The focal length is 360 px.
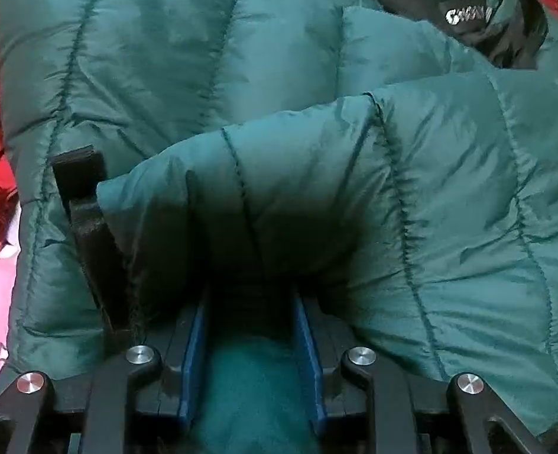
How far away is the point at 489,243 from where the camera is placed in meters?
0.109

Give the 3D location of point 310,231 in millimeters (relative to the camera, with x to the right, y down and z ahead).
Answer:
(9, 1, 98)

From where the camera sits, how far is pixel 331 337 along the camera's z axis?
0.283ft

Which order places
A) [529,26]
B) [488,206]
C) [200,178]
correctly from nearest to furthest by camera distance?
[200,178] < [488,206] < [529,26]

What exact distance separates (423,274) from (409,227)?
1.6cm

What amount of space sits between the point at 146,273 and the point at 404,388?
66mm

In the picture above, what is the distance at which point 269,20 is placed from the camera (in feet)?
0.392

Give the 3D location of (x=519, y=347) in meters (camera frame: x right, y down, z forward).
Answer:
(0.080, 0.040, 0.097)

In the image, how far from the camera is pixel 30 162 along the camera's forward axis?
0.304 feet

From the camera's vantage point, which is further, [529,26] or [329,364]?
[529,26]

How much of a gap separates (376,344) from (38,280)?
0.100 m

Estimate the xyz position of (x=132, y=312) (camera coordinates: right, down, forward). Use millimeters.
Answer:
(-39, 24, 91)

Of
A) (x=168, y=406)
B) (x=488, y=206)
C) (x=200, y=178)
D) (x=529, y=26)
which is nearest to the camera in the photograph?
(x=168, y=406)

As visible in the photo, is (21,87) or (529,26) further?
(529,26)

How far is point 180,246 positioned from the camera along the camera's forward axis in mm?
88

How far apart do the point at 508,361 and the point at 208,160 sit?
0.361ft

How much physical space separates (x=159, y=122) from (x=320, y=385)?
86 millimetres

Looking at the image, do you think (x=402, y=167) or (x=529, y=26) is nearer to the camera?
(x=402, y=167)

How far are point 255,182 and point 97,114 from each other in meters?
0.054

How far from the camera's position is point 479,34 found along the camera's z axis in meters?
0.171

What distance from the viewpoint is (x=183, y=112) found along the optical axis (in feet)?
0.357

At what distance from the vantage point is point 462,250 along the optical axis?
0.108m

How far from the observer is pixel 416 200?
0.106 metres
